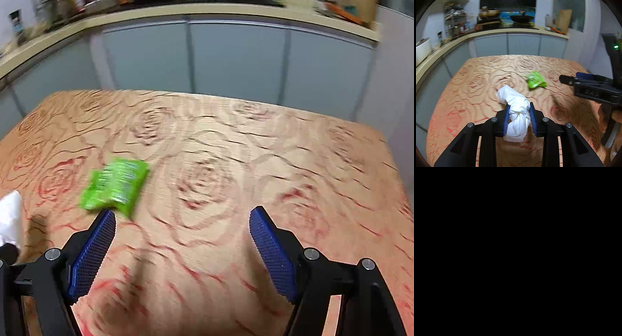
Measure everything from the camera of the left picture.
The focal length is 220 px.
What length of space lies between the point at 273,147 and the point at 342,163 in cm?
9.1

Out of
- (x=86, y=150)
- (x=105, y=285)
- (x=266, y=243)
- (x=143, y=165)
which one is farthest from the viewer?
(x=86, y=150)

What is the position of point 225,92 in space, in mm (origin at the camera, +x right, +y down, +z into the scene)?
(81, -302, 831)

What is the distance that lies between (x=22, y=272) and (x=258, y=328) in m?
0.146

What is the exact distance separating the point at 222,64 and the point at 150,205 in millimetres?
706

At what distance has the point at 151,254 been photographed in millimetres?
160

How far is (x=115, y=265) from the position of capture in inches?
5.96

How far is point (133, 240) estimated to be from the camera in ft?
0.550

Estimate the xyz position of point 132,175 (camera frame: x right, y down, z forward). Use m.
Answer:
(-0.070, 0.008, 0.197)

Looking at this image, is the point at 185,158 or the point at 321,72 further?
the point at 321,72

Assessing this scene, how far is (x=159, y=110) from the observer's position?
0.971ft

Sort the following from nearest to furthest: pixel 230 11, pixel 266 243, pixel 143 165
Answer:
pixel 266 243 < pixel 143 165 < pixel 230 11

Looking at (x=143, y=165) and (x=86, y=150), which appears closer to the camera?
(x=143, y=165)

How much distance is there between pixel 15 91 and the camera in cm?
41.9

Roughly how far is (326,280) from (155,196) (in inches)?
6.46

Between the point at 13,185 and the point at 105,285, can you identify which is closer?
the point at 105,285

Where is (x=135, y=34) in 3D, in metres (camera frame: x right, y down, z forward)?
(-0.263, -0.515, 0.685)

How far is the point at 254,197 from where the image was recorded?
196mm

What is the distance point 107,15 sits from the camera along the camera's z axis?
0.626 meters

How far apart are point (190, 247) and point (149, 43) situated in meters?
0.793

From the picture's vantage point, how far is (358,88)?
2.285 feet

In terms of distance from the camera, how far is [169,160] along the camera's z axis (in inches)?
9.03

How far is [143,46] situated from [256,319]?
2.872 feet
